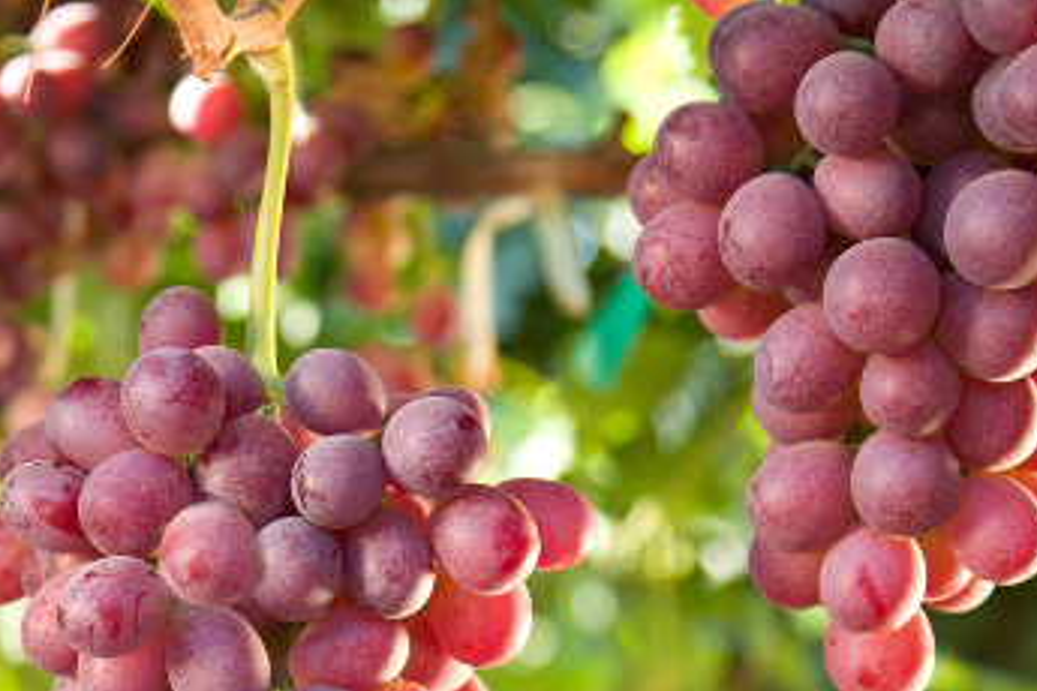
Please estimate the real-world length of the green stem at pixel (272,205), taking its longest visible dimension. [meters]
Around 0.070 meters, longest side.
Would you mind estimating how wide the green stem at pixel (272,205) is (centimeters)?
Somewhere near 0.4 centimeters.
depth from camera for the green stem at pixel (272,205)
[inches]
Somewhere near 18.5 inches.
